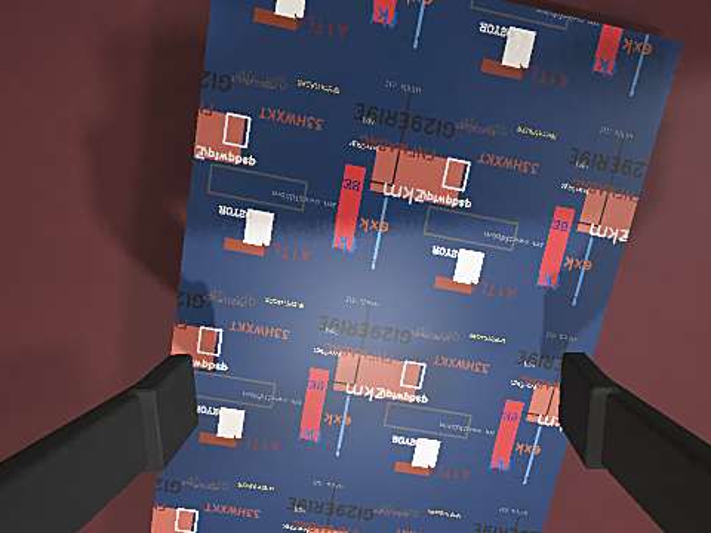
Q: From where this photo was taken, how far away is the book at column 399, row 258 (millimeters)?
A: 165
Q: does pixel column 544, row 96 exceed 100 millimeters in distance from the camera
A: Yes.
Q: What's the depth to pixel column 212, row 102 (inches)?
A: 6.2
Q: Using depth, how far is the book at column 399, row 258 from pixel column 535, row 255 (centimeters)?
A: 4.6
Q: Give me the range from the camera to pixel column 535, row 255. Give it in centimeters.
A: 16.3
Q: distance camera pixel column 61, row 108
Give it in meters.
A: 0.181
